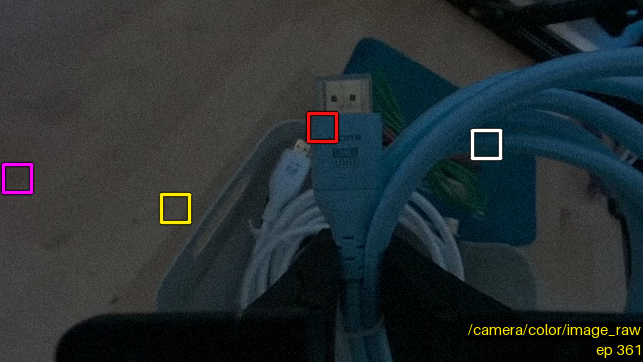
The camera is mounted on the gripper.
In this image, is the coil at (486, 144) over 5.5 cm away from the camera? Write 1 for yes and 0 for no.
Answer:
1
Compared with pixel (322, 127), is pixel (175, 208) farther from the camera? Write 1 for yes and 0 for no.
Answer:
1
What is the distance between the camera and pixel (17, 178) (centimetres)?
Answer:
21.0 cm
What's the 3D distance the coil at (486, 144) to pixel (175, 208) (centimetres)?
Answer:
20.8 cm
